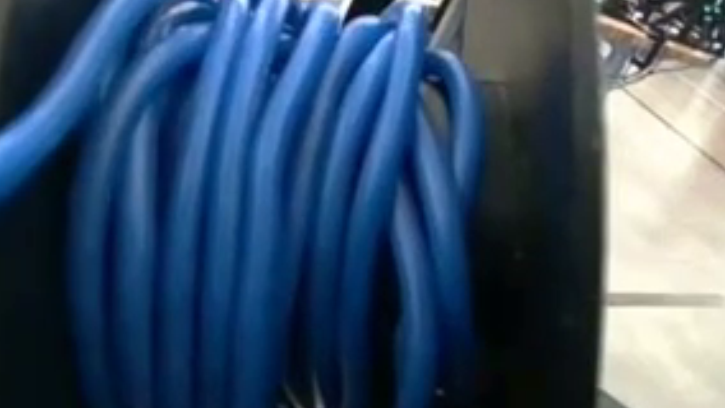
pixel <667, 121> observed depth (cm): 529
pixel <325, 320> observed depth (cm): 9
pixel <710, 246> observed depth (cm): 375
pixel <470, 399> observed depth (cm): 8
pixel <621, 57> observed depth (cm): 323
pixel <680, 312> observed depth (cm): 301
